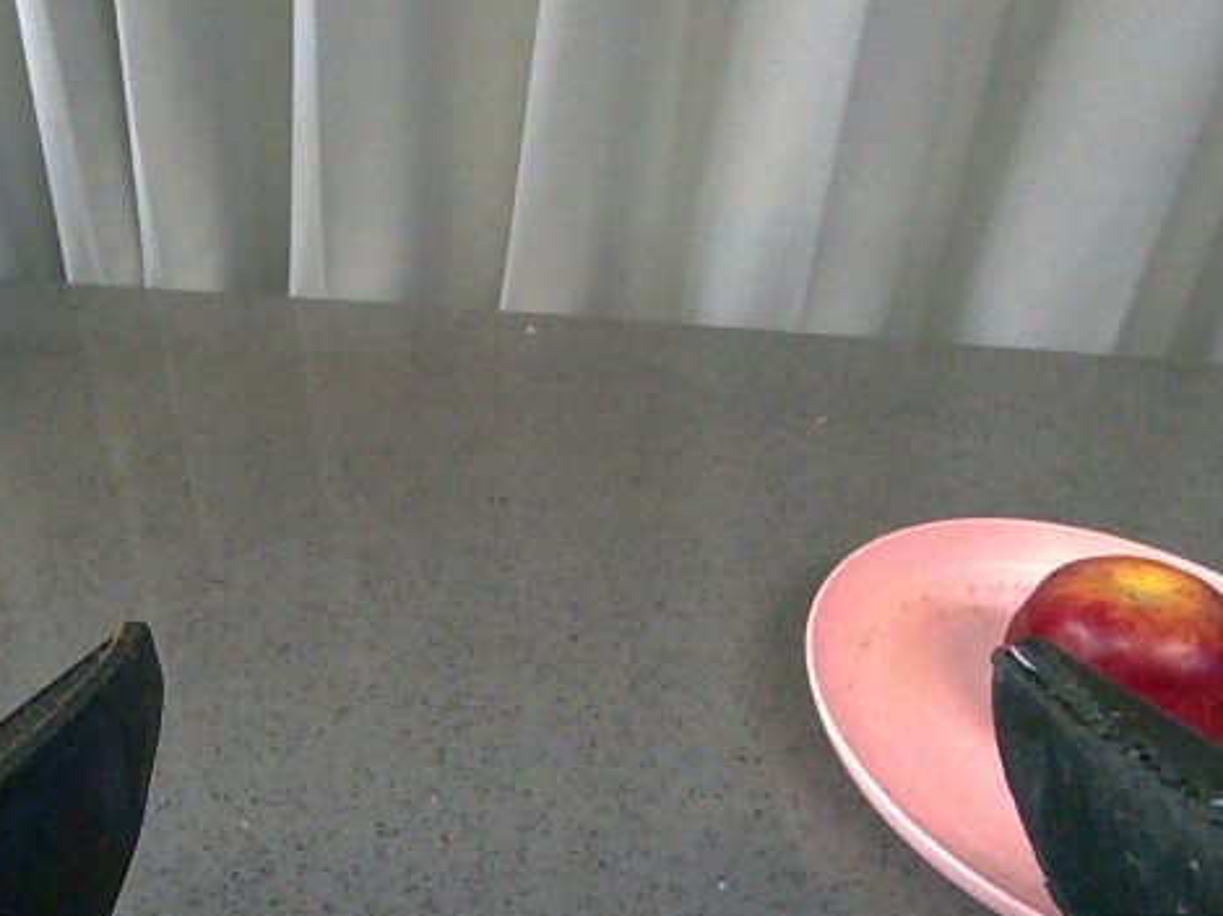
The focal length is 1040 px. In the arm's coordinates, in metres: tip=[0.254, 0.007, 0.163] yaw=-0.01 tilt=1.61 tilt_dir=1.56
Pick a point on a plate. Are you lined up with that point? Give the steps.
Plate: at (909, 618)
Going straight down, the gripper lands: below the image
Offset right in the image ≈ 0.195 m
Offset up in the image ≈ 0.294 m
Image right, in the arm's axes = (cos(yaw), sin(yaw)) = (cos(-0.01), sin(-0.01)) = (1.000, -0.010)
Image up, in the arm's axes = (-sin(yaw), cos(yaw)) = (0.010, 1.000)
Move = offset right · image right + offset up · image up = 0.195 · (1.000, -0.010) + 0.294 · (0.010, 1.000) = (0.198, 0.292) m
New position = tip + move = (0.254, 0.007) + (0.198, 0.292) = (0.452, 0.299) m
Length of the move = √(0.198² + 0.292²) = 0.353 m
Lined up (within 0.02 m)? 0.353 ≥ 0.02, so no
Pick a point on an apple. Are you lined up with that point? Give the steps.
Apple: at (1141, 618)
Going straight down, the gripper lands: below the image
Offset right in the image ≈ 0.233 m
Offset up in the image ≈ 0.212 m
Image right, in the arm's axes = (cos(yaw), sin(yaw)) = (cos(-0.01), sin(-0.01)) = (1.000, -0.010)
Image up, in the arm's axes = (-sin(yaw), cos(yaw)) = (0.010, 1.000)
Move = offset right · image right + offset up · image up = 0.233 · (1.000, -0.010) + 0.212 · (0.010, 1.000) = (0.235, 0.210) m
New position = tip + move = (0.254, 0.007) + (0.235, 0.210) = (0.489, 0.217) m
Length of the move = √(0.235² + 0.210²) = 0.315 m
Lined up (within 0.02 m)? 0.315 ≥ 0.02, so no
